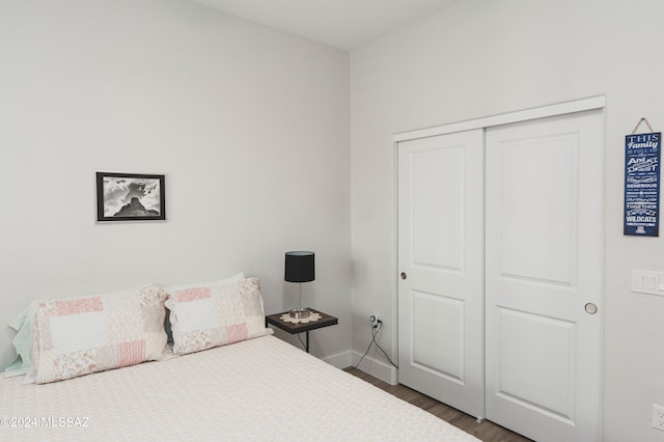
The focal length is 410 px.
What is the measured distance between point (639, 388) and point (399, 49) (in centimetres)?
264

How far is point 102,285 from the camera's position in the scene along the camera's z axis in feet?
8.02

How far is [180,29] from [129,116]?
0.69 meters

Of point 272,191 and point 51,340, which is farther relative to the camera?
point 272,191

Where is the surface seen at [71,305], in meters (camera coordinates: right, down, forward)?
(-1.37, 0.44, 2.16)

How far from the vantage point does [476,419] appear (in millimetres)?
2738

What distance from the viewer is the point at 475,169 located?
272 centimetres

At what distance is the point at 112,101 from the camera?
2.46 meters

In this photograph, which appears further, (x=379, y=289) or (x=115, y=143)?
(x=379, y=289)

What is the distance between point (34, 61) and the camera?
7.29ft

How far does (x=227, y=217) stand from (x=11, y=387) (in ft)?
4.91

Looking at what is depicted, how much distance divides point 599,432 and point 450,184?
65.0 inches

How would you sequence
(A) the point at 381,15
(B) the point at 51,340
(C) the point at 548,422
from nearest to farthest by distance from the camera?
1. (B) the point at 51,340
2. (C) the point at 548,422
3. (A) the point at 381,15

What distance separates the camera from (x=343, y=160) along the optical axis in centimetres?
361

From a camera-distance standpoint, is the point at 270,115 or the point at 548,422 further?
the point at 270,115

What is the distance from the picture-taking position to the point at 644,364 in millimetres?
2010

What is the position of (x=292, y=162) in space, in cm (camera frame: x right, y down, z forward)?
(-32, -47, 328)

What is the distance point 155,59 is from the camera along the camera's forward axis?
261 cm

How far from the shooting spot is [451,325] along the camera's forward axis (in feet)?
9.54

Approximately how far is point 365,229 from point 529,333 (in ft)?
4.96

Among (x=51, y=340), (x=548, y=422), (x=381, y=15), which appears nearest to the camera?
(x=51, y=340)

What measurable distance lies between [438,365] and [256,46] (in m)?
2.71

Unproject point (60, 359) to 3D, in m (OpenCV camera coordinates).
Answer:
(-1.34, 0.68, 2.02)
